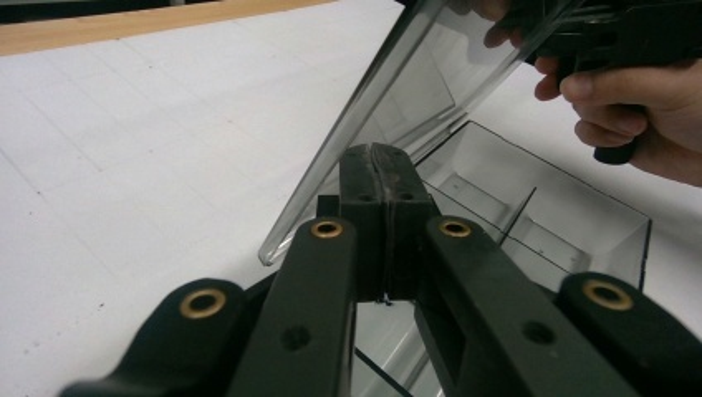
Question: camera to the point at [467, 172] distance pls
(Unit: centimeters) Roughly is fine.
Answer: Approximately 26 centimeters

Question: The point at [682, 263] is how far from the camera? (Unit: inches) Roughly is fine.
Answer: Approximately 10 inches

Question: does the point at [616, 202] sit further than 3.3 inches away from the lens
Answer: Yes

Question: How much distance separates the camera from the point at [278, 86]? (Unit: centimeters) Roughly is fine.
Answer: Approximately 31 centimeters

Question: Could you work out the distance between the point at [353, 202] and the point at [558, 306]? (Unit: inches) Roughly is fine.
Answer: Approximately 2 inches

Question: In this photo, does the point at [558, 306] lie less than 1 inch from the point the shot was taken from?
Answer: No

